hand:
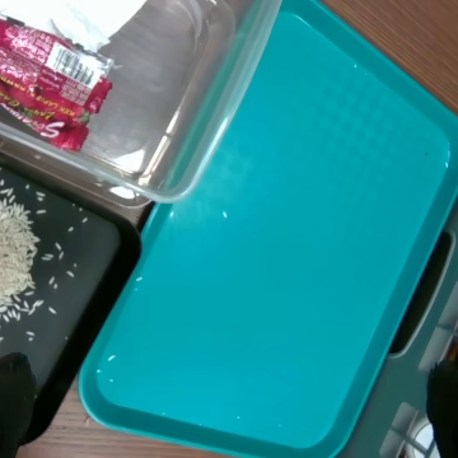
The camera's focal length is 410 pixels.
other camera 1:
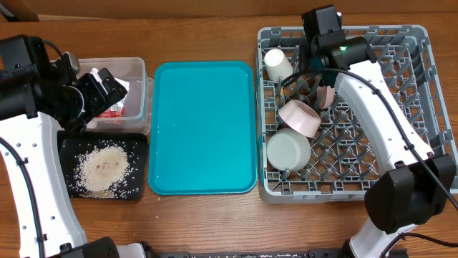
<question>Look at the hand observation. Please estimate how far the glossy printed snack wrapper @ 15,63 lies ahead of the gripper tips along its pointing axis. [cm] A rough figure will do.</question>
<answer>21 cm.</answer>
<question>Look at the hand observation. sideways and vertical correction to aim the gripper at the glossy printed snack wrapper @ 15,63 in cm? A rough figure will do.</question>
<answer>Left: 14 cm; up: 5 cm.</answer>
